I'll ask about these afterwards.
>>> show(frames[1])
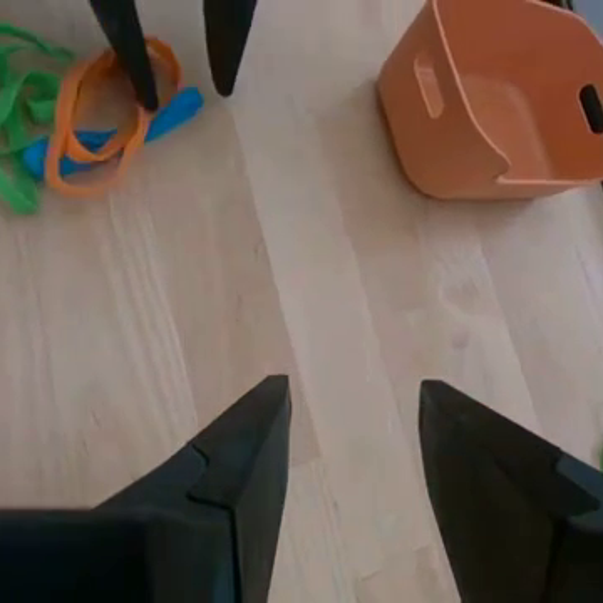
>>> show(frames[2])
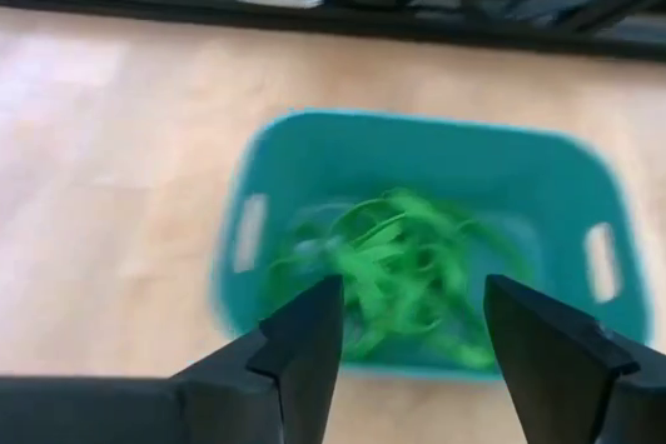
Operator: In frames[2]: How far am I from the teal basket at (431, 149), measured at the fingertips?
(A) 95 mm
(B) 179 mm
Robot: A
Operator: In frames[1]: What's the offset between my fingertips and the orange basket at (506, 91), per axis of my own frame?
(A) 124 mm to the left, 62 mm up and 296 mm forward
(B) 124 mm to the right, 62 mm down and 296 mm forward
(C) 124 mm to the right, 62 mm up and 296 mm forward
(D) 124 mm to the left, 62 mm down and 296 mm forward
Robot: C
